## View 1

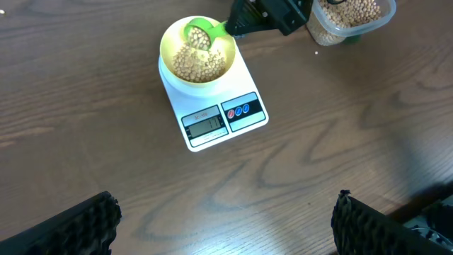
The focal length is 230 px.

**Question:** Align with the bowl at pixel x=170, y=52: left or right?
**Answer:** left

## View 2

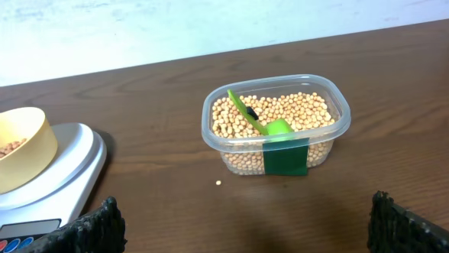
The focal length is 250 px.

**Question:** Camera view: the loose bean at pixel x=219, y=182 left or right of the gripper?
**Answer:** left

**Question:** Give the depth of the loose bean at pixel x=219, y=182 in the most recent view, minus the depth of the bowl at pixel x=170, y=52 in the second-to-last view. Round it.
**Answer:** -8 cm

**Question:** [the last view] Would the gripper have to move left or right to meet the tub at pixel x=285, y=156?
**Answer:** right

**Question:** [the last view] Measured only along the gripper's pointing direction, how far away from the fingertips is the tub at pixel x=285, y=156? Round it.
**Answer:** 16 cm

